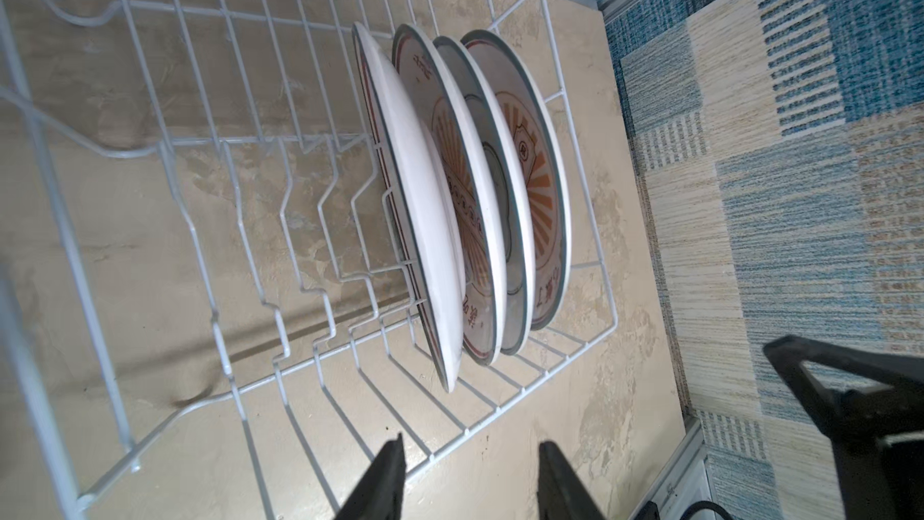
Question: Is the dish rack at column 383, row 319 to the gripper's left or to its right?
Answer: left

Question: Is the round plate at column 508, row 78 to the gripper's left or to its right?
Answer: right

Question: what's the forward distance to the round plate at column 508, row 78 from the fingertips along the tool axis
Answer: about 5.5 inches

Question: What is the depth gap between the gripper fingertips and the dish rack, along the approach direction only?
Answer: about 7.3 inches

